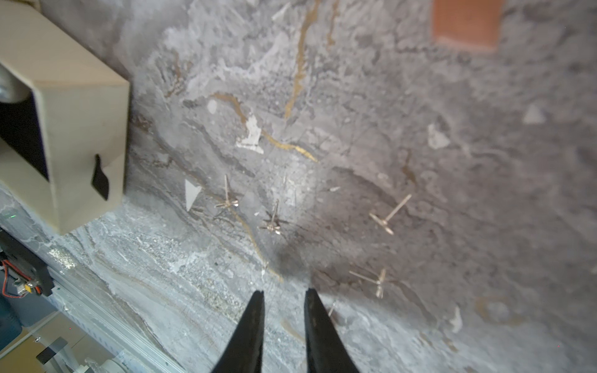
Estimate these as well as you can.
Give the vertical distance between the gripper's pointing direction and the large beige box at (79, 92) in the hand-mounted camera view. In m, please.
Offset is 0.08 metres up.
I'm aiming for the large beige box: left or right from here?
Left, no doubt.
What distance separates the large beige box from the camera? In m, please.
0.07 metres.
